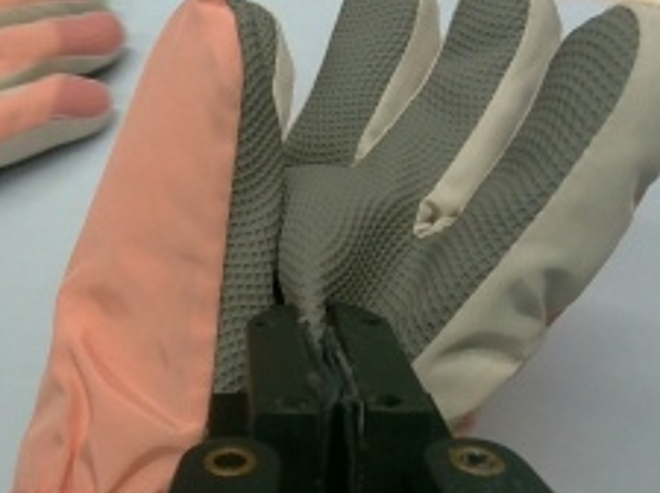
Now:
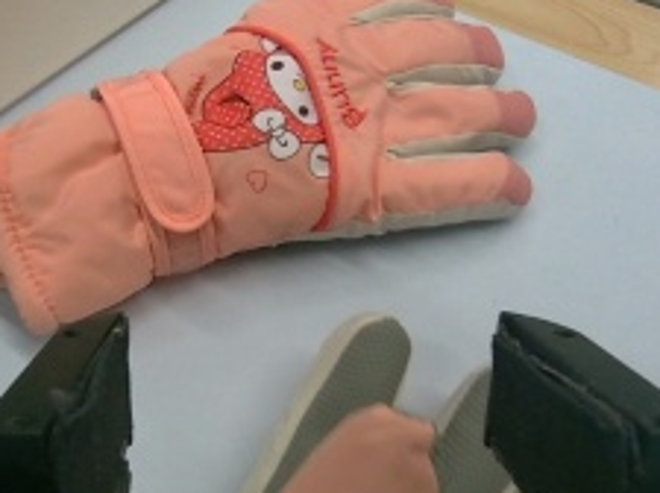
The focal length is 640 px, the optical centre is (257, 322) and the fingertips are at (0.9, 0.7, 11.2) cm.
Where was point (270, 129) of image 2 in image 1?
out of view
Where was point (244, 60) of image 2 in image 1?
out of view
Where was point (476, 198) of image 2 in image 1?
[29, 122]
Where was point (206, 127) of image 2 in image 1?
out of view
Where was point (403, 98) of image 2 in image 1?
out of view
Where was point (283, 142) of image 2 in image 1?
out of view
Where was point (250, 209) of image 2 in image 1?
out of view
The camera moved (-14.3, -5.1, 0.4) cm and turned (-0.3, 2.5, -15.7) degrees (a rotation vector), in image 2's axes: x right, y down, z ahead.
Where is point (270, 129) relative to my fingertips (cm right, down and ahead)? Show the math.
Match in image 1: out of view, so can't triangulate
Depth by eye ≈ 20.5 cm
Right of the camera = (x - centre x) · depth / focal length = (270 - 257) · 20.5 / 640 = 0.4 cm
Down from the camera = (y - centre y) · depth / focal length = (129 - 322) · 20.5 / 640 = -6.2 cm
From the fingertips = (right, down, depth) - fingertips = (0.4, -6.2, 20.5) - (0.9, 0.7, 11.2) = (-0.5, -6.9, 9.3) cm
Between the fingers? no
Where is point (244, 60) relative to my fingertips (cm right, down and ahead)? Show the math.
Match in image 1: out of view, so can't triangulate
Depth by eye ≈ 21.2 cm
Right of the camera = (x - centre x) · depth / focal length = (244 - 257) · 21.2 / 640 = -0.4 cm
Down from the camera = (y - centre y) · depth / focal length = (60 - 322) · 21.2 / 640 = -8.7 cm
From the fingertips = (right, down, depth) - fingertips = (-0.4, -8.7, 21.2) - (0.9, 0.7, 11.2) = (-1.3, -9.4, 10.0) cm
Between the fingers? no
